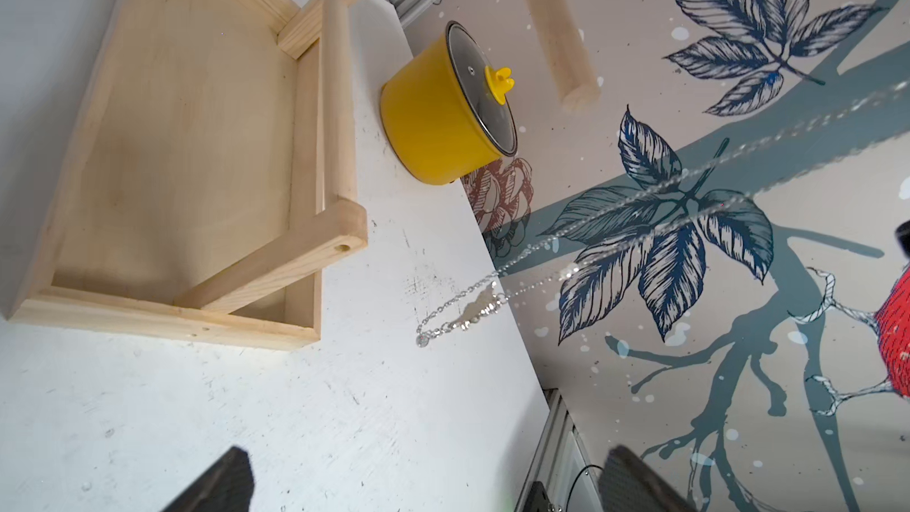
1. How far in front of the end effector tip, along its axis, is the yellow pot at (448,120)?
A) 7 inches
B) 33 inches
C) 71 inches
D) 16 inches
D)
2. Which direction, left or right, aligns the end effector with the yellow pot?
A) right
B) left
A)
